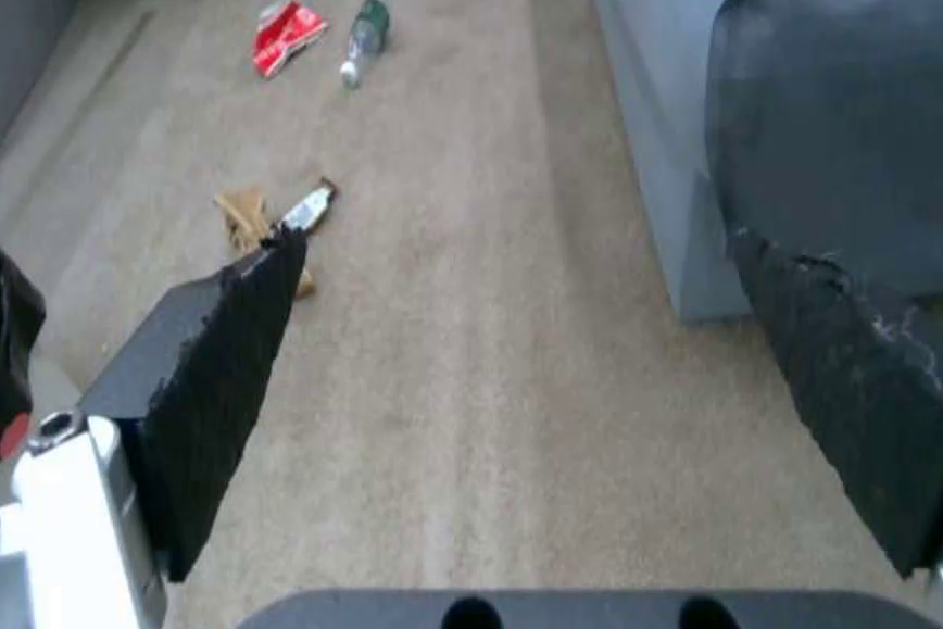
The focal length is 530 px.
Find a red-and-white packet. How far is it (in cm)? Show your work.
Pixel: (288, 27)
Edges: (253, 56), (309, 9)
Size in pixels = sqrt((309 - 253)**2 + (56 - 9)**2) = 73 px
Real size ~ 14.8 cm
Distance = focal length * real size / size in pixels = 530 * 14.8 / 73 = 107.5 cm
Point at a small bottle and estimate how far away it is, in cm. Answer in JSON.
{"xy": [367, 38], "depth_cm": 99.6}
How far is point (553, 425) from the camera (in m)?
0.55
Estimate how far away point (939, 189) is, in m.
0.38
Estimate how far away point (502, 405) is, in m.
0.57
